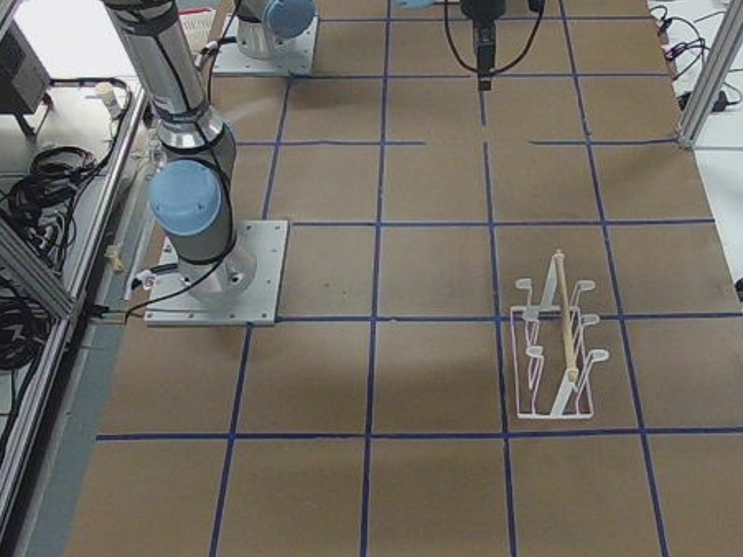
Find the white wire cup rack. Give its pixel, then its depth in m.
(562, 353), 0.937 m
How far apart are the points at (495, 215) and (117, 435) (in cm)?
85.2
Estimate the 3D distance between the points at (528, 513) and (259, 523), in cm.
43.9
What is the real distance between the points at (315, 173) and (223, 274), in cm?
35.7
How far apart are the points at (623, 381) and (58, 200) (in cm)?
209.7
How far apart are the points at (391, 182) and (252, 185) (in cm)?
30.9
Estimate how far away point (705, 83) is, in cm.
126.8
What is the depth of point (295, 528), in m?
0.986
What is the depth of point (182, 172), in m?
1.043
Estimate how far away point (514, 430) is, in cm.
106.5
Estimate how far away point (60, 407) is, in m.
1.969
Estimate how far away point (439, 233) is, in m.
1.291
